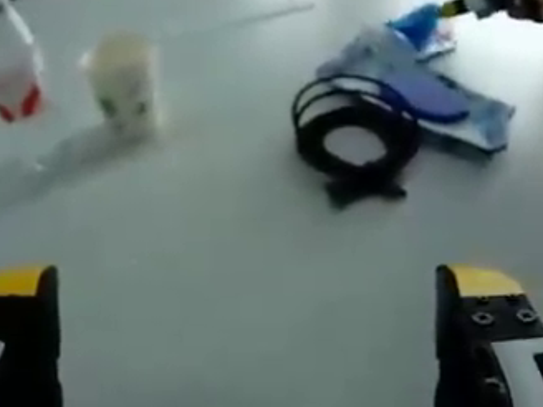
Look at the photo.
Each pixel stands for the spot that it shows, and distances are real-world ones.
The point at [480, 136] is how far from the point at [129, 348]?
About 33.4 centimeters.
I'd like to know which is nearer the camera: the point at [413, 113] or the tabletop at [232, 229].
The tabletop at [232, 229].
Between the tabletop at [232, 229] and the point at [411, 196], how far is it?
About 14.1 centimeters.
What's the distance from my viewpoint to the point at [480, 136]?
About 29.1 centimeters.
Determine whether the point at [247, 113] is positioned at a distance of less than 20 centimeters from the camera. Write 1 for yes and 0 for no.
0
